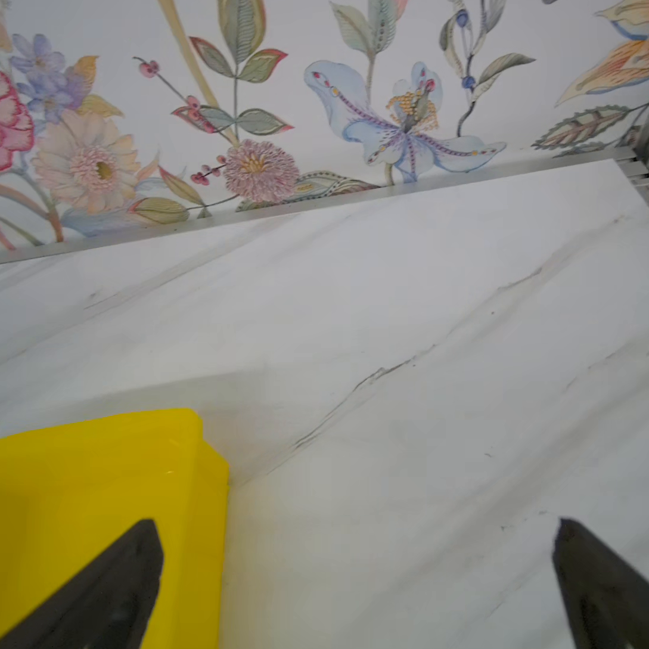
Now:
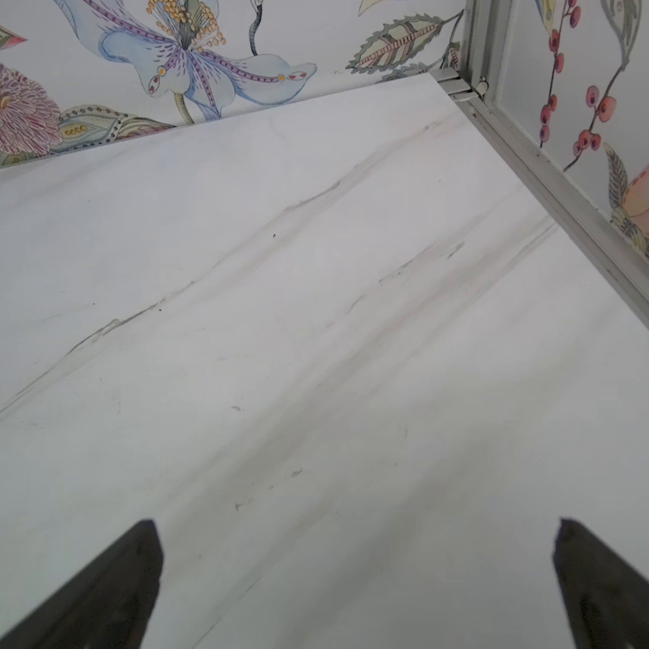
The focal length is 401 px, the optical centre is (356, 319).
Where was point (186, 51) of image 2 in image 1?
[405, 134]
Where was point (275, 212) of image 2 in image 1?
[490, 291]
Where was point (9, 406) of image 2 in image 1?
[324, 424]
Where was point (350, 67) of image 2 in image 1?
[535, 145]
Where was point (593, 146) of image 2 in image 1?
out of view
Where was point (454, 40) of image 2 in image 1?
[636, 124]
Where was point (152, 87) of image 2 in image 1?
[371, 159]
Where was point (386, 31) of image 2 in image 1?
[575, 118]
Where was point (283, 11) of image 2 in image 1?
[492, 105]
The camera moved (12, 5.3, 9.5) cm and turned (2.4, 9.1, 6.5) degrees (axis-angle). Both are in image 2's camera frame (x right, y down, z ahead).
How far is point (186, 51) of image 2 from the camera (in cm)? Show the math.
In image 1: (405, 134)
Lens distortion: small, but non-square pixels can throw off triangulation
Estimated depth ≈ 37.3 cm
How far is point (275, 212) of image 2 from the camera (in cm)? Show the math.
In image 1: (490, 291)
Lens distortion: small, but non-square pixels can throw off triangulation
Estimated depth ≈ 29.2 cm
